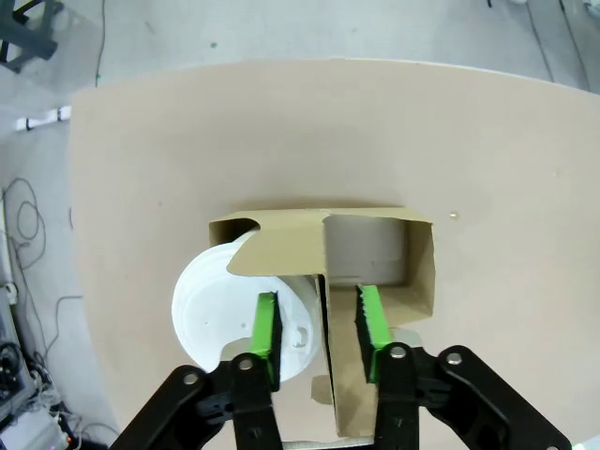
Q: How far apart are the surface at (63, 282) and the surface at (202, 281) in real space, point to point? No need to be exact.
A: 1.68 meters.
Q: Let me check the distance from the surface at (330, 64) to the surface at (587, 154). No need to be exact.
A: 0.35 meters.
Q: does the camera sit more than 0.71 meters from the surface at (330, 64)
Answer yes or no.
A: No.
Q: Check whether the distance from the camera to the surface at (262, 167) exceeds 0.6 meters. Answer yes or no.
A: No.
Q: What's the straight distance from the surface at (262, 167) over to the surface at (459, 172)? No need to be exact.
A: 0.21 meters.
Q: So how far away from us is the surface at (202, 281) in this picture? No need to be exact.
A: 0.18 meters.
Q: Figure out the depth difference between the surface at (63, 282) and the closer surface at (464, 163)
No need to be exact.
A: 1.07 meters.
